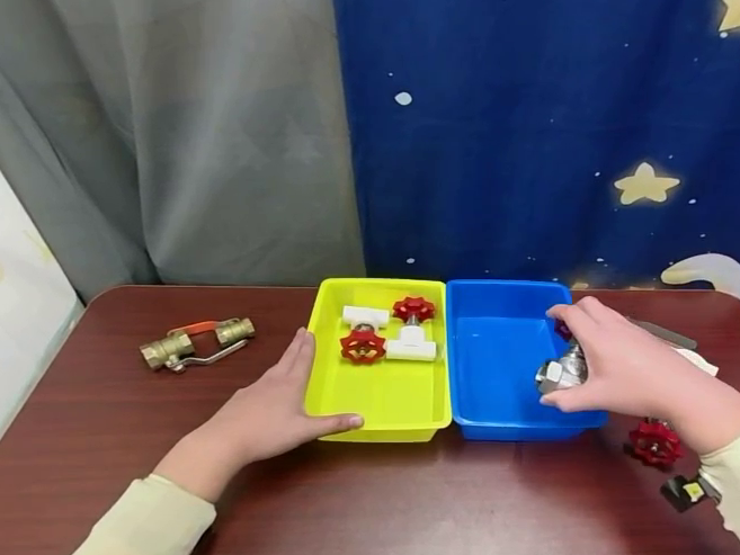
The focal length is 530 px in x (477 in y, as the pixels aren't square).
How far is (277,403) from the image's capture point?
56.7cm

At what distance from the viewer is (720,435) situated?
1.276 ft

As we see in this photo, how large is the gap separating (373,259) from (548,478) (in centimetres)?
40.1

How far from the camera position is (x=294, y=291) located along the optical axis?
0.837 m

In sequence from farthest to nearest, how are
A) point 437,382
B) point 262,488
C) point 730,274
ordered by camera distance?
point 730,274, point 437,382, point 262,488

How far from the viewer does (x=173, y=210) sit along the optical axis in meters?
0.785

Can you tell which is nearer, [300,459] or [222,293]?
[300,459]

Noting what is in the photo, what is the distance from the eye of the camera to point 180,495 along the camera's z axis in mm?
472

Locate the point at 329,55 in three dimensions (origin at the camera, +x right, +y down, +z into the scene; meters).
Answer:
(-0.041, -0.261, 0.572)

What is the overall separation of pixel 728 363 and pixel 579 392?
0.349 m

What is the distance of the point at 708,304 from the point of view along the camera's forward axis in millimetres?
776

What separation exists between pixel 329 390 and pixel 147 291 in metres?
0.358

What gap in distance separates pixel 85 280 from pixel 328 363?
0.385 m

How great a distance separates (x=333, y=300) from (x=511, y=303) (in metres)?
0.250

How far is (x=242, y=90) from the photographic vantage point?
0.629 metres

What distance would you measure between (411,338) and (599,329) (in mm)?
278

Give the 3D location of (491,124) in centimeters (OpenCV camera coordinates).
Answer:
(14.4, -20.0, 61.4)

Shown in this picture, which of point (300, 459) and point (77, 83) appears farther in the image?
point (77, 83)

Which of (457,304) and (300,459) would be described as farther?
(457,304)

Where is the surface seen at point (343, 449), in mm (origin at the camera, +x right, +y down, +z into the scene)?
(-29, 221, 626)

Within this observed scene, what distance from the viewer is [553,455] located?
23.41 inches

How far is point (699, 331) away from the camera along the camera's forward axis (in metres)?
0.719

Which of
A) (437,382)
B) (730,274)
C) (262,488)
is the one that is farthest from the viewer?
(730,274)
